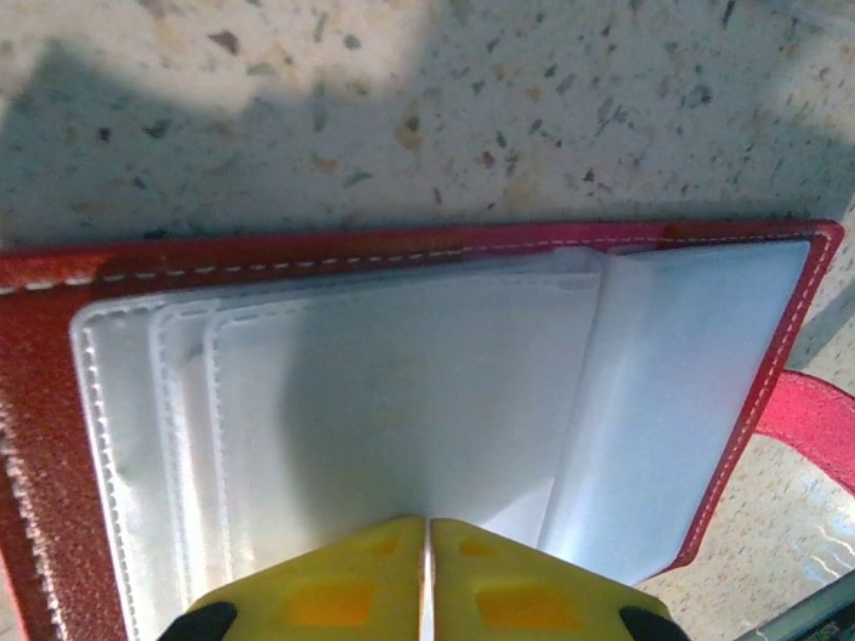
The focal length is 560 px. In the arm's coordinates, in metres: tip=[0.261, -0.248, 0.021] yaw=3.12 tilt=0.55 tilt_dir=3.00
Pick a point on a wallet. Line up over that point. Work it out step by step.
Wallet: at (192, 411)
Going straight down, the gripper lands at: (396, 505)
Gap right in the image ~ -0.029 m
Gap up in the image ~ 0.036 m
Image right, in the arm's axes = (cos(yaw), sin(yaw)) = (cos(3.12), sin(3.12)) = (-1.000, 0.022)
Image up, in the arm's axes = (-sin(yaw), cos(yaw)) = (-0.022, -1.000)
Move = gap right * image right + gap up * image up = -0.029 * (-1.000, 0.022) + 0.036 * (-0.022, -1.000) = (0.028, -0.037) m
Goal = tip + move = (0.261, -0.248) + (0.028, -0.037) = (0.289, -0.285) m
Length of the move = sqrt(0.028**2 + (-0.037)**2) = 0.046 m
Lined up before the move (within 0.02 m)? 0.046 >= 0.02, so no
